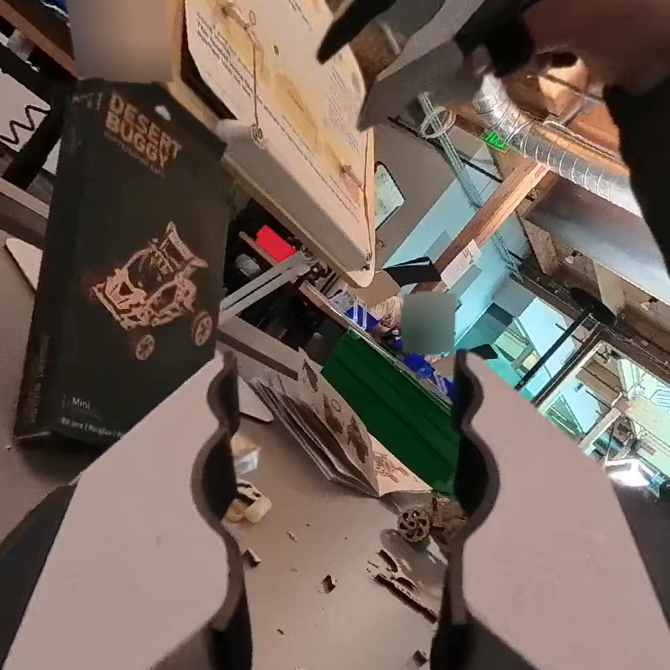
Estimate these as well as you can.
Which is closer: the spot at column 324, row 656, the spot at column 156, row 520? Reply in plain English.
Between the spot at column 324, row 656 and the spot at column 156, row 520, the one more in the foreground is the spot at column 156, row 520.

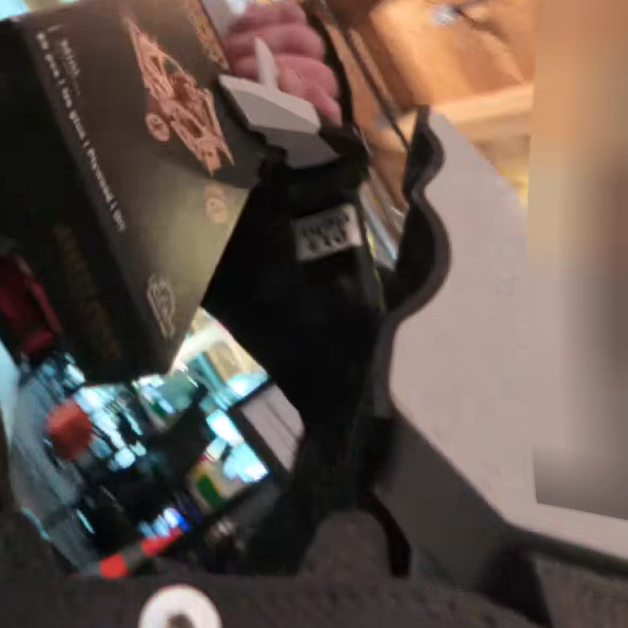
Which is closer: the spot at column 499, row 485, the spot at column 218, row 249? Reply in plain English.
Between the spot at column 499, row 485 and the spot at column 218, row 249, the one more in the foreground is the spot at column 499, row 485.

